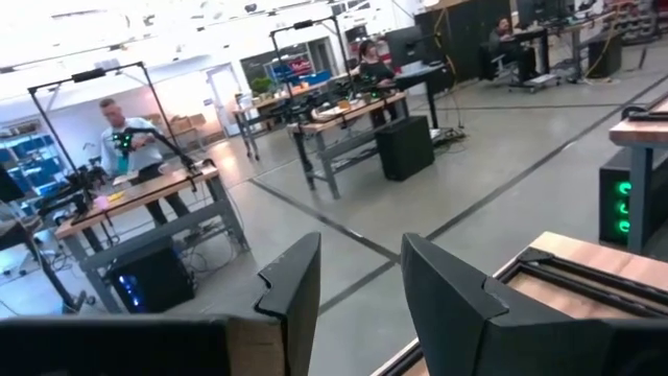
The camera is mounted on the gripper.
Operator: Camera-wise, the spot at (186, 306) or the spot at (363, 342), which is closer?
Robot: the spot at (363, 342)
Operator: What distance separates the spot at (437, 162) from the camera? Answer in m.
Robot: 3.69m
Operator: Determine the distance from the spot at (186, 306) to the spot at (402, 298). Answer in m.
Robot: 1.60m
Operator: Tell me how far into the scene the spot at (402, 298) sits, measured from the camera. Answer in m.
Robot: 1.97m
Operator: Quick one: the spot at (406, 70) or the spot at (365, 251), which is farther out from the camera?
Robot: the spot at (406, 70)
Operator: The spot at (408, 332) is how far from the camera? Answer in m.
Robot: 1.73m
